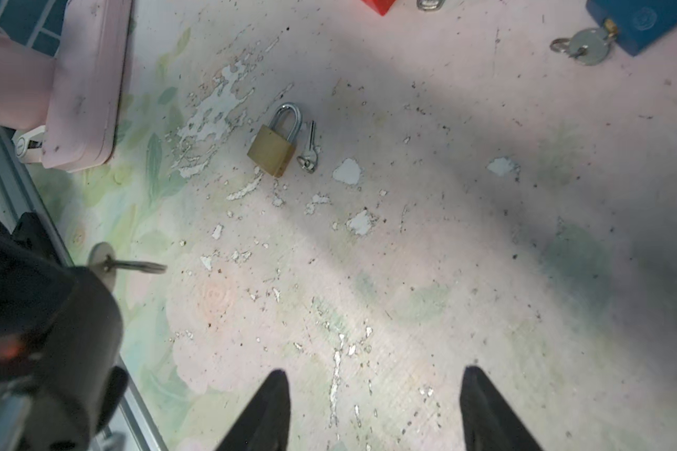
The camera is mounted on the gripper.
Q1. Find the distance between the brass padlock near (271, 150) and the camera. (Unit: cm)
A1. 27.1

